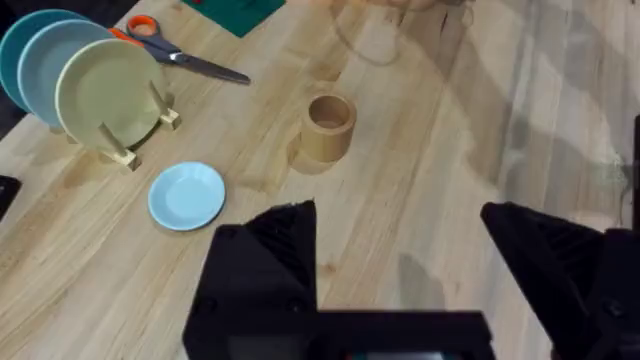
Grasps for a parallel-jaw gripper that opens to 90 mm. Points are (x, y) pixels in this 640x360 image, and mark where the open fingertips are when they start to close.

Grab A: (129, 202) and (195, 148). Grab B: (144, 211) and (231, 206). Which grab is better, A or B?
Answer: B

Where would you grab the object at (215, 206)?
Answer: [[149, 220], [226, 176]]

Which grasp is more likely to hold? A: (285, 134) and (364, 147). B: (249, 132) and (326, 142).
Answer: A

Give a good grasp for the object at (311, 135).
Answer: [[291, 123], [361, 133]]

